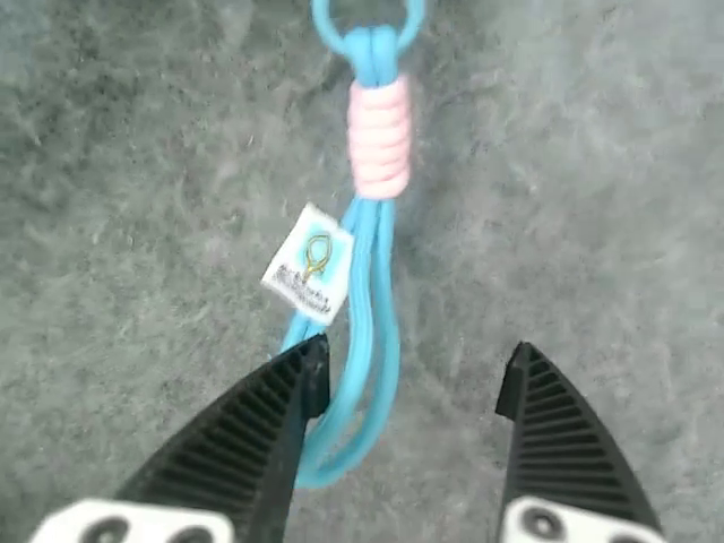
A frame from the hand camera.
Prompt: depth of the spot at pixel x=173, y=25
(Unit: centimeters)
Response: 18.2 centimeters

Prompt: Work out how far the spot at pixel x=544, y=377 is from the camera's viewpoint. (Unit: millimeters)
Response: 115 millimeters

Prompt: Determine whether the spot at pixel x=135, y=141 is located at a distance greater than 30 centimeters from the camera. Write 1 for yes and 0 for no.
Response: 0

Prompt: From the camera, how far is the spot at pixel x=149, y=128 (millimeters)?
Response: 182 millimeters

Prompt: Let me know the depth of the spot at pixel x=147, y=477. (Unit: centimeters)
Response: 8.2 centimeters

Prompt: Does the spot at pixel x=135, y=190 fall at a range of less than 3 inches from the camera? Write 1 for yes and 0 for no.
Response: 0

